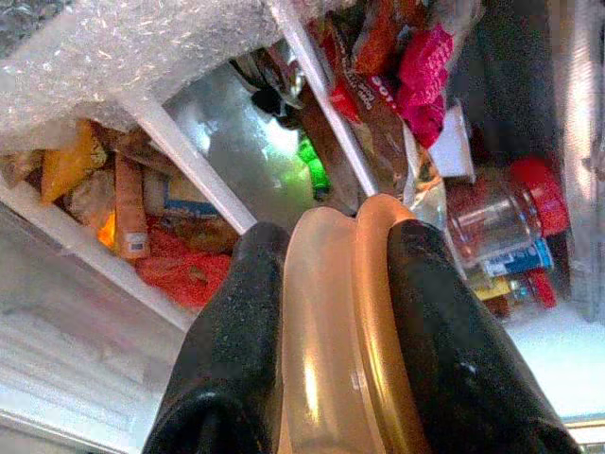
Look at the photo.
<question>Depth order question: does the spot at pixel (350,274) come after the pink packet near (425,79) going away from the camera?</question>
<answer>no</answer>
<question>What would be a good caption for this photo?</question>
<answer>A gripper reaches toward white-edged shelves crowded with colourful packets and red-lidded containers.</answer>
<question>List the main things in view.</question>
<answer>Gripper fingers, packets, bubble wrap, red-lidded clear jar, white-edged shelves</answer>
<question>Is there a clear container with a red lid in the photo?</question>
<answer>Yes, on the right side.</answer>
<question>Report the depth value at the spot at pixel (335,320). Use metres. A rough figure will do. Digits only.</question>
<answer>0.07</answer>
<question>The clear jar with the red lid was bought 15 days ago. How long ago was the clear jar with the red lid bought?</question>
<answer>It was bought 15 days ago.</answer>
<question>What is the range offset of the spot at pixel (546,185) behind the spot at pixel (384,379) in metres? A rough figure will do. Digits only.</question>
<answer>0.34</answer>
